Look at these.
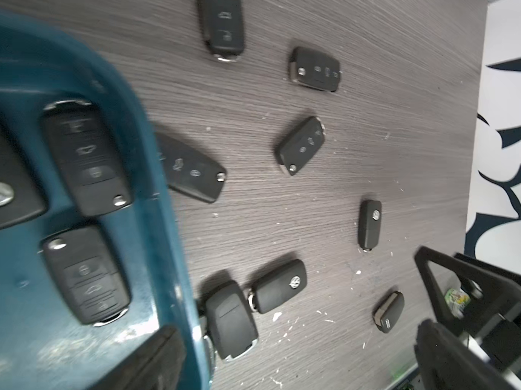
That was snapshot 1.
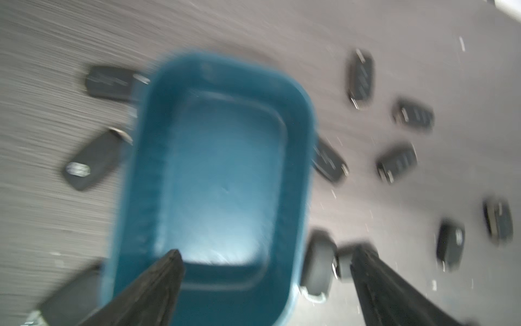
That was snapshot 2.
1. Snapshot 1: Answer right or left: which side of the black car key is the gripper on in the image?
Right
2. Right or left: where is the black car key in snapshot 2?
Left
